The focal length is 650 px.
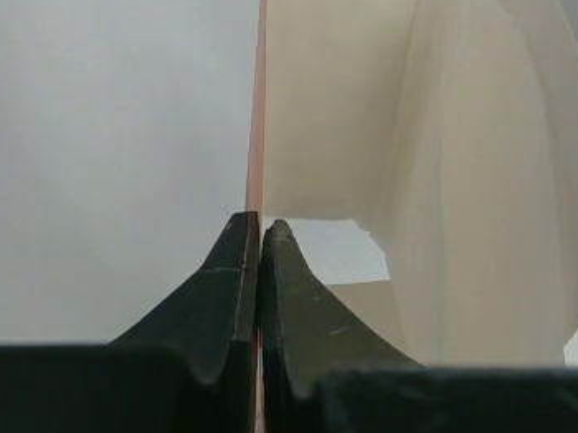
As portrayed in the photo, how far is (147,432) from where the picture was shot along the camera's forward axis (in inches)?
1.38

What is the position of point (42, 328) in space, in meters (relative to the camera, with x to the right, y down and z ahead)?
(-0.161, 0.072, 0.420)

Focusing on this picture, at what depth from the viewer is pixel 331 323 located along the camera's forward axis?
0.292 feet

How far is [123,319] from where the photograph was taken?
0.412m

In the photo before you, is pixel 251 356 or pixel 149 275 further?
pixel 149 275

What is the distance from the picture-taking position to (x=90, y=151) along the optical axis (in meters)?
0.418

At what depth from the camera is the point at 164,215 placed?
1.346 ft

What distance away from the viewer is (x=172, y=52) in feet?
1.351

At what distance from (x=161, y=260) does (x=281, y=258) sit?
0.306 meters

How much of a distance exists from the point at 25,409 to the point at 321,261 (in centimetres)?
36.5

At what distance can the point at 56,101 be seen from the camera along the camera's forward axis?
16.60 inches

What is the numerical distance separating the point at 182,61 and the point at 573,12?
0.241m

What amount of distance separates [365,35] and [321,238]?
0.797 ft

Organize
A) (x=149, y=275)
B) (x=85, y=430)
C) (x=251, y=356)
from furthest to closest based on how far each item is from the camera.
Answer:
(x=149, y=275), (x=251, y=356), (x=85, y=430)

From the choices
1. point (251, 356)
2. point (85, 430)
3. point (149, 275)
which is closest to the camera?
point (85, 430)

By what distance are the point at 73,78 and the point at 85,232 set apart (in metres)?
0.103

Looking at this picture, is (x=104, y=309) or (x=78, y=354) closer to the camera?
(x=78, y=354)

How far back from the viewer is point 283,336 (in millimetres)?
83

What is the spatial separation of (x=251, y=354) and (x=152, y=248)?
1.100ft

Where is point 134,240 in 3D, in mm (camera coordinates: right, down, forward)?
(-99, 15, 413)

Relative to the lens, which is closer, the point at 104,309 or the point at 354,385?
the point at 354,385

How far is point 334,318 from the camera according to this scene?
0.090 metres

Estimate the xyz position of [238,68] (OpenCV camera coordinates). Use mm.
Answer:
(-32, -95, 406)
